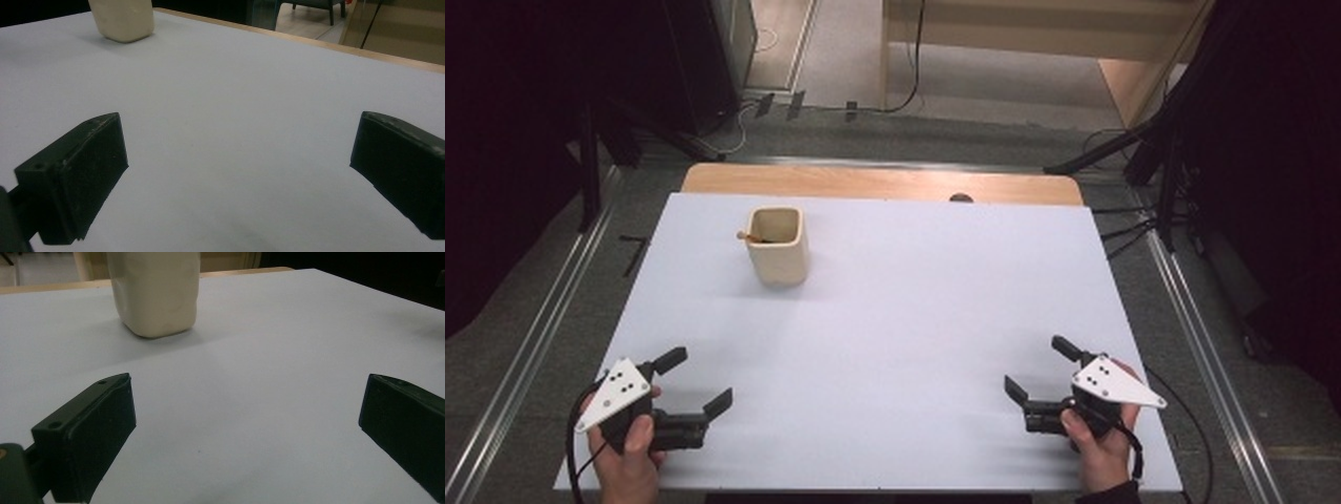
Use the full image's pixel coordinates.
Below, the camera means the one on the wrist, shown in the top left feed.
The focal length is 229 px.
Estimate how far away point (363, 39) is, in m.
1.340
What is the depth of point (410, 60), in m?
0.385
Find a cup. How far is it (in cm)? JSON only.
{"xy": [122, 19], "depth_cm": 36.5}
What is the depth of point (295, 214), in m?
0.148
